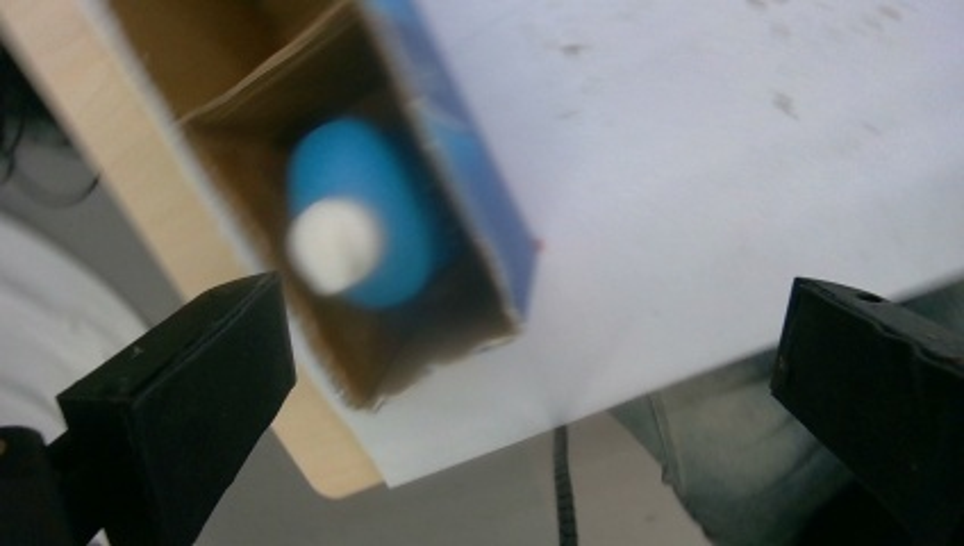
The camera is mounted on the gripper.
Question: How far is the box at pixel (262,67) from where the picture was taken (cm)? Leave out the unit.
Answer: 20.5

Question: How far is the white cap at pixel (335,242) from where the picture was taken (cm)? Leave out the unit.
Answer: 17.5

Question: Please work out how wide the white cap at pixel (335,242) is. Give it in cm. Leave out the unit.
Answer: 3.5

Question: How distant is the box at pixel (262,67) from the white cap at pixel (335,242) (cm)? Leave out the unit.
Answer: 9.1

